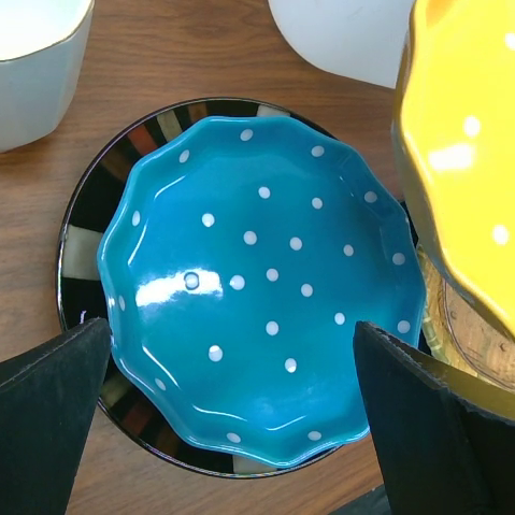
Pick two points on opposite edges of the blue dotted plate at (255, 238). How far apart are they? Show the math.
Physical size ~ 19.3 cm
Opposite edges: (185, 439), (332, 139)
Size in the image = sqrt((332 - 185)**2 + (439 - 139)**2) = 334 px
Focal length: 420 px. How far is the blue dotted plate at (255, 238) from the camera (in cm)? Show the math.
Depth = focal length * physical size / size in the image = 420 * 19.3 / 334 = 24.3 cm
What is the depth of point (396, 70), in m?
0.33
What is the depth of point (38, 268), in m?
0.24
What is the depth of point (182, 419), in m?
0.20
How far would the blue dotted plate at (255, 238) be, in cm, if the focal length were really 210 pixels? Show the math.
Depth = focal length * physical size / size in the image = 210 * 19.3 / 334 = 12.1 cm
